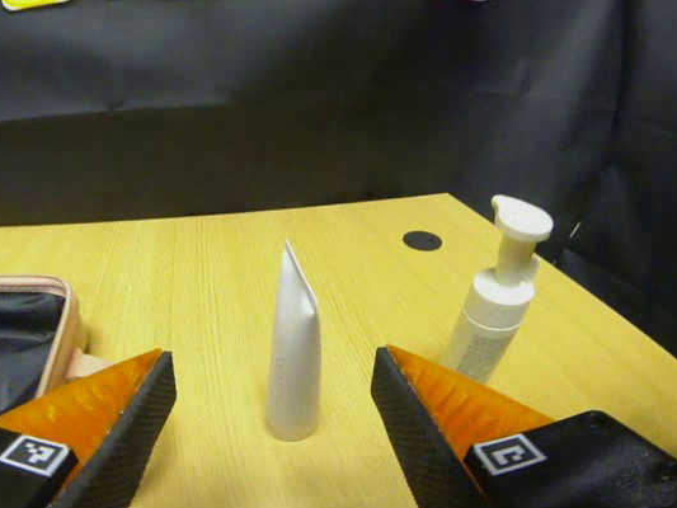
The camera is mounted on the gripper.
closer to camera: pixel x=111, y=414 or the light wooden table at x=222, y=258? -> Pixel x=111, y=414.
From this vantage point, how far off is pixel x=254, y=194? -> Approx. 0.514 metres.
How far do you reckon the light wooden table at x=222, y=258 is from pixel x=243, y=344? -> Approx. 0.143 metres.
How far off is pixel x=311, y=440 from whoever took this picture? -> Approx. 0.251 metres.
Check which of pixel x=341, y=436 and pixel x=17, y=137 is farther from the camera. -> Pixel x=17, y=137.
